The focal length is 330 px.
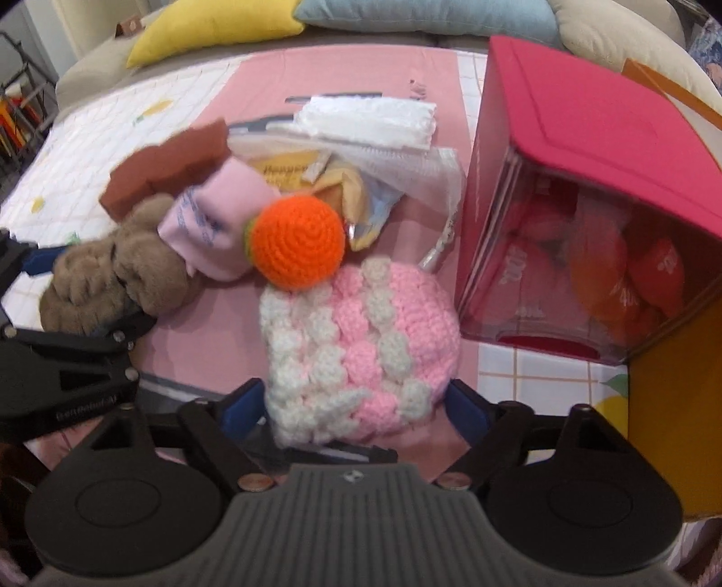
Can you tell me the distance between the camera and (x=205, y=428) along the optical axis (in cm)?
7.6

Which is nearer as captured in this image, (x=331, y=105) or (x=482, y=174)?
(x=482, y=174)

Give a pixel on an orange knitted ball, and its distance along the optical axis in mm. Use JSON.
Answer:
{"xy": [296, 242], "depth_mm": 136}

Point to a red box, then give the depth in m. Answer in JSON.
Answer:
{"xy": [582, 122], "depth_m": 0.081}

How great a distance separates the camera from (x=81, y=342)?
12.0cm

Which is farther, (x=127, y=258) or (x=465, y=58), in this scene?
(x=465, y=58)

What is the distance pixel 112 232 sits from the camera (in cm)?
18.2

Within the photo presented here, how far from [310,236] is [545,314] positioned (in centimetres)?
11.1

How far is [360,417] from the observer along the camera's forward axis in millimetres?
133

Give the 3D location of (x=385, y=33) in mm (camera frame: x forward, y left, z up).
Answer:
(418, -48, 438)

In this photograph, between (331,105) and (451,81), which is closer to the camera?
(331,105)

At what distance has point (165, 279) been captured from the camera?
0.162 meters

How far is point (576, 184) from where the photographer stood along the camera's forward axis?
80mm

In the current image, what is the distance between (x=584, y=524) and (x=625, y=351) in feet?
0.511

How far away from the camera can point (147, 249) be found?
158mm

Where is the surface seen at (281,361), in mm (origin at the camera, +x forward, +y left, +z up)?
(142, 32, -24)

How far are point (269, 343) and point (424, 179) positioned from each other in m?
0.131

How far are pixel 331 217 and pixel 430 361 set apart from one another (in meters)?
0.075

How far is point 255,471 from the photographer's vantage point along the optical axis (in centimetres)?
6.0
